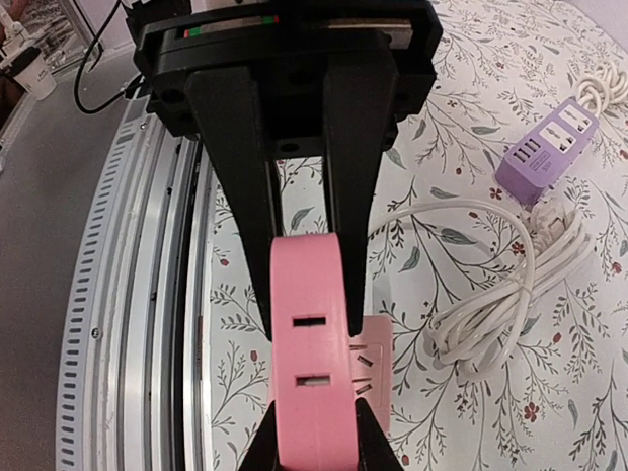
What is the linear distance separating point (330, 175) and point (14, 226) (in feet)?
1.733

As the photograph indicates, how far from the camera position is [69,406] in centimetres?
24.2

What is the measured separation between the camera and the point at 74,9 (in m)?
0.474

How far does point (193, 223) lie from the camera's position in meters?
0.325

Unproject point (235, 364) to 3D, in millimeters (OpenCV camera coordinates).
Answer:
(-61, 100, 251)

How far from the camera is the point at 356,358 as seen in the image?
6.11 inches

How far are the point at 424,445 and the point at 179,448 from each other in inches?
7.46

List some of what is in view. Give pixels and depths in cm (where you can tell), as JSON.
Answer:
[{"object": "purple power strip", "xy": [546, 146], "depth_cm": 27.2}, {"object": "coiled white cable", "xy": [490, 298]}]

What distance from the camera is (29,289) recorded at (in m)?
0.316

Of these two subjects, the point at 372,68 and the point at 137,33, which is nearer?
the point at 372,68

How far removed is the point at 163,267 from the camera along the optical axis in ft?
0.998

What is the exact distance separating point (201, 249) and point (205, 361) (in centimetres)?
10.3

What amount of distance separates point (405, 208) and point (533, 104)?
0.770ft

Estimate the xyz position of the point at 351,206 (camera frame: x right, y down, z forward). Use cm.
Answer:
(1.0, -0.8, 9.0)

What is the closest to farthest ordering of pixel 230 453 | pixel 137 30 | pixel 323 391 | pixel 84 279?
1. pixel 323 391
2. pixel 230 453
3. pixel 84 279
4. pixel 137 30

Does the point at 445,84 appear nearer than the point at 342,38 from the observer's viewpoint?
No

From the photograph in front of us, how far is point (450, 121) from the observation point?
1.117ft

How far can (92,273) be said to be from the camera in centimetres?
31.0
